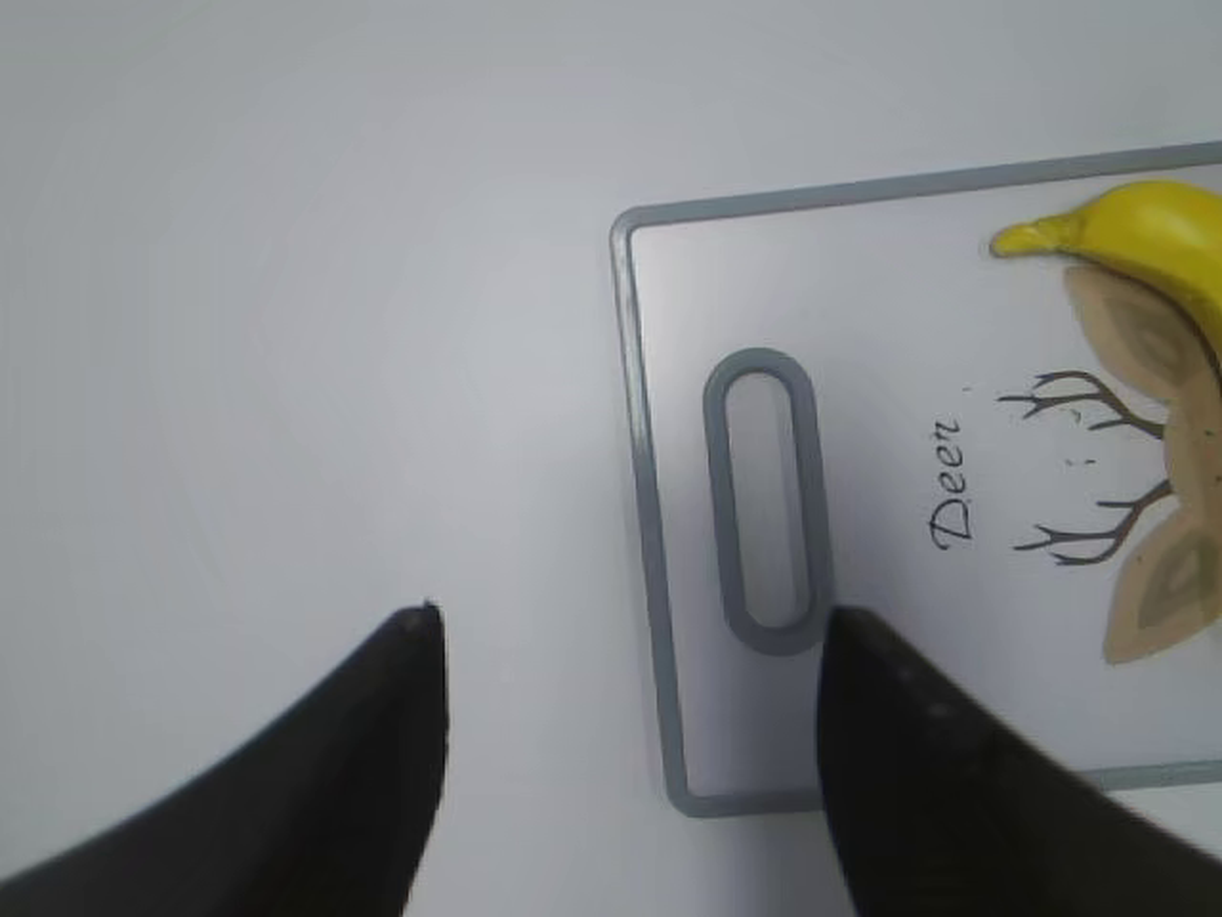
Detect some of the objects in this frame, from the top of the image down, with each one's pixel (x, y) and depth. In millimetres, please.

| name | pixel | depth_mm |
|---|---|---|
| yellow banana | [1165, 235] | 305 |
| white cutting board | [907, 335] | 339 |

